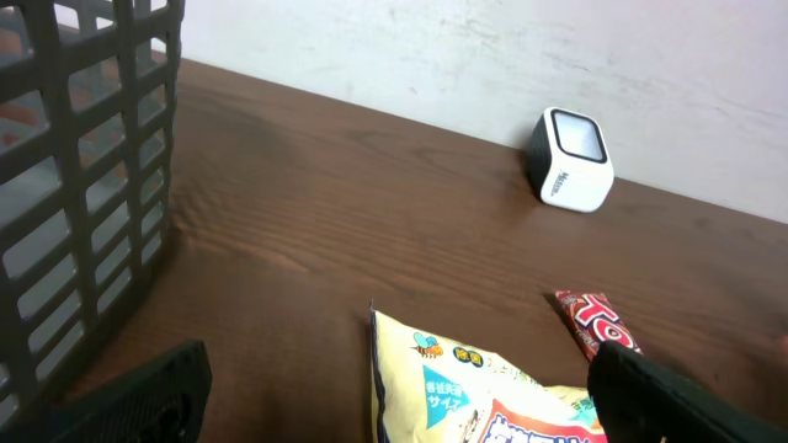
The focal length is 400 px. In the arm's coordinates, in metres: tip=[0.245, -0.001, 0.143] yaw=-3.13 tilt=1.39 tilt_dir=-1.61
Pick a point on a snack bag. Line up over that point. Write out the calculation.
Snack bag: at (452, 394)
Where the gripper would land: below the picture
Error right in the picture ≈ 0.056 m
Error up in the picture ≈ 0.052 m
Picture right, in the arm's axes = (cos(yaw), sin(yaw)) = (cos(-3.13), sin(-3.13)) = (-1.000, -0.012)
Picture up, in the arm's axes = (-sin(yaw), cos(yaw)) = (0.012, -1.000)
Move = error right · picture right + error up · picture up = 0.056 · (-1.000, -0.012) + 0.052 · (0.012, -1.000) = (-0.055, -0.053) m
New position = tip + move = (0.245, -0.001) + (-0.055, -0.053) = (0.190, -0.054) m
Length of the move = √((-0.055)² + (-0.053)²) = 0.076 m
Lined up already (within 0.02 m)? 0.076 ≥ 0.02, so no
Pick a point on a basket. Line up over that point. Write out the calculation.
Basket: at (89, 49)
Where the gripper would land: below the picture
Error right in the picture ≈ -0.108 m
Error up in the picture ≈ 0.077 m
Picture right, in the arm's axes = (cos(yaw), sin(yaw)) = (cos(-3.13), sin(-3.13)) = (-1.000, -0.012)
Picture up, in the arm's axes = (-sin(yaw), cos(yaw)) = (0.012, -1.000)
Move = error right · picture right + error up · picture up = -0.108 · (-1.000, -0.012) + 0.077 · (0.012, -1.000) = (0.109, -0.076) m
New position = tip + move = (0.245, -0.001) + (0.109, -0.076) = (0.354, -0.077) m
Length of the move = √(0.109² + (-0.076)²) = 0.133 m
Lined up already (within 0.02 m)? 0.133 ≥ 0.02, so no
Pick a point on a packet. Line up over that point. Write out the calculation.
Packet: at (597, 326)
Where the gripper would land: below the picture
Error right in the picture ≈ 0.205 m
Error up in the picture ≈ 0.152 m
Picture right, in the arm's axes = (cos(yaw), sin(yaw)) = (cos(-3.13), sin(-3.13)) = (-1.000, -0.012)
Picture up, in the arm's axes = (-sin(yaw), cos(yaw)) = (0.012, -1.000)
Move = error right · picture right + error up · picture up = 0.205 · (-1.000, -0.012) + 0.152 · (0.012, -1.000) = (-0.203, -0.154) m
New position = tip + move = (0.245, -0.001) + (-0.203, -0.154) = (0.042, -0.155) m
Length of the move = √((-0.203)² + (-0.154)²) = 0.255 m
Lined up already (within 0.02 m)? 0.255 ≥ 0.02, so no
